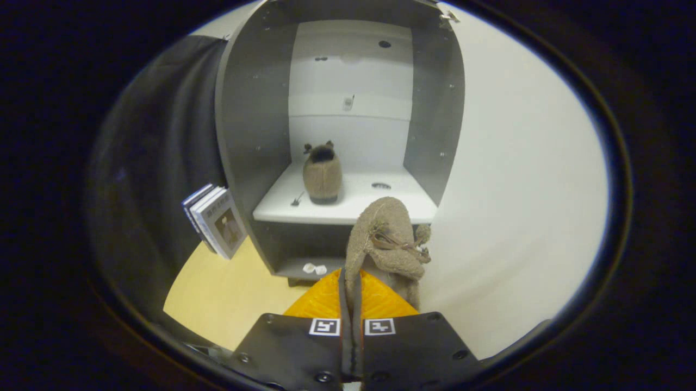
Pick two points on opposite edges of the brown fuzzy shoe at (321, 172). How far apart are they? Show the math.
Real size: about 6.3 cm
Endpoints: (303, 175), (341, 170)
Size in the image = sqrt((341 - 303)^2 + (175 - 170)^2) = 38 px
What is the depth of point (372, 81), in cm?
35.1
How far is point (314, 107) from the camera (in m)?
0.39
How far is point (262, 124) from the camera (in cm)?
27.8
